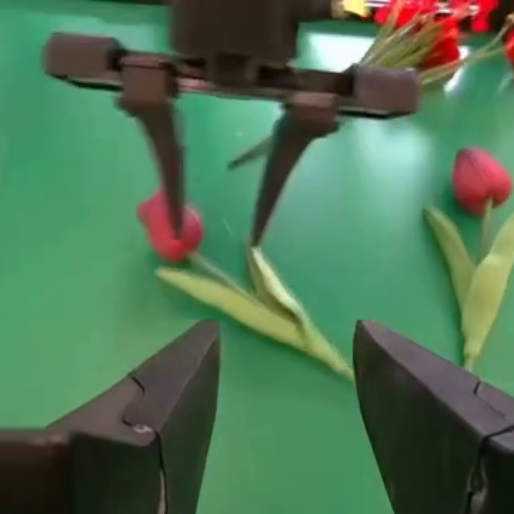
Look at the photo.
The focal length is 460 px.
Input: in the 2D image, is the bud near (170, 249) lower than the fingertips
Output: No.
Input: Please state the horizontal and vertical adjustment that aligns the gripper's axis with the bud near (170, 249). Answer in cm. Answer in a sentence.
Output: Move 4.7 cm to the left and 3.3 cm down.
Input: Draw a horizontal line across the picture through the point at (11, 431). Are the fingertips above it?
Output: Yes.
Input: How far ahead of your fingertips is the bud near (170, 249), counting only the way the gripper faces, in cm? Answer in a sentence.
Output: That'd be 16.8 cm.
